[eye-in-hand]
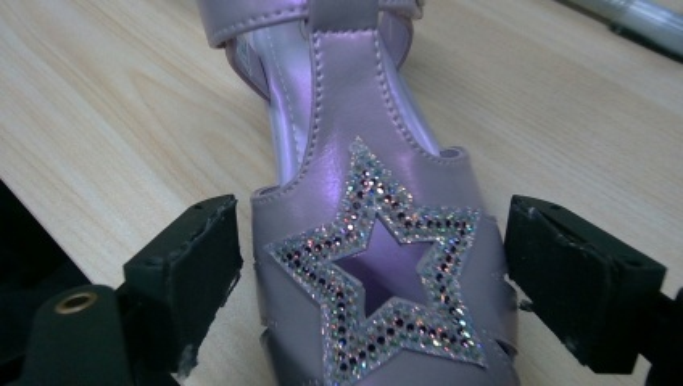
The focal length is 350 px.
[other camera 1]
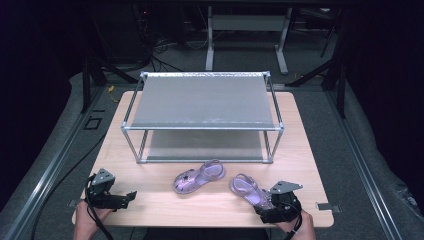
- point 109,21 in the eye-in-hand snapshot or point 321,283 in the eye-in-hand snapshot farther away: Point 109,21 in the eye-in-hand snapshot.
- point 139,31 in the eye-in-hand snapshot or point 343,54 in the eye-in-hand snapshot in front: Point 343,54 in the eye-in-hand snapshot.
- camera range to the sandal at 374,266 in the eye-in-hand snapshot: 75 mm.
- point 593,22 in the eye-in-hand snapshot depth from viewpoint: 155 mm.
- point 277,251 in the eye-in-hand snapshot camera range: 78 mm.
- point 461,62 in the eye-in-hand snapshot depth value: 149 mm.
